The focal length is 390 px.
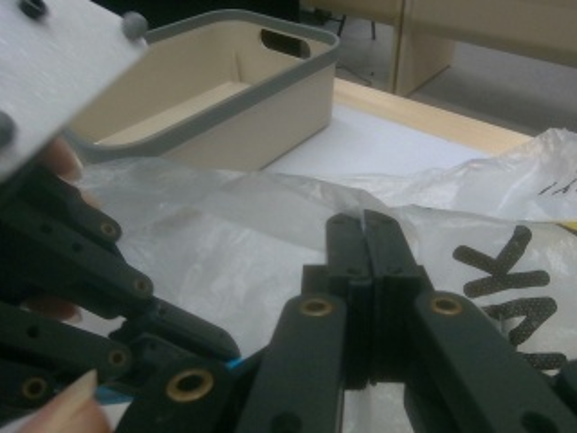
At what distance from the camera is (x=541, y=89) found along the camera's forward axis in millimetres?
1876

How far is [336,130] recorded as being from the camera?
0.43 metres

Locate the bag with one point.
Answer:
(574,244)

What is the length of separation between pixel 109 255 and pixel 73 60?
74 mm

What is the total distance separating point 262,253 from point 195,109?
258mm

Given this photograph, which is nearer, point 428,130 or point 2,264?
point 2,264

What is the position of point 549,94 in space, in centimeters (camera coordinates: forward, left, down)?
(183.3, -129.7, -60.8)

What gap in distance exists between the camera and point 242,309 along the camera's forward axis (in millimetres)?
269

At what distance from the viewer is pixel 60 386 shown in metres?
0.11

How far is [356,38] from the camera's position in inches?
97.92

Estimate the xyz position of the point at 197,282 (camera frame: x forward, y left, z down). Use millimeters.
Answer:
(287, 64, 47)

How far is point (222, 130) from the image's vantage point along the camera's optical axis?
0.32m

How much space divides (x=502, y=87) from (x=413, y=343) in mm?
2236

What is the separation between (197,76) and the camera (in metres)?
0.50

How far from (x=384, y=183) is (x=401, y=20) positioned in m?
1.54

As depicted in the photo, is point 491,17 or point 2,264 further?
point 491,17

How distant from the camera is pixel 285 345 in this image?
6.1 cm

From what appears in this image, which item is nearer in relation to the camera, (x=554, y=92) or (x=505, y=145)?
(x=505, y=145)
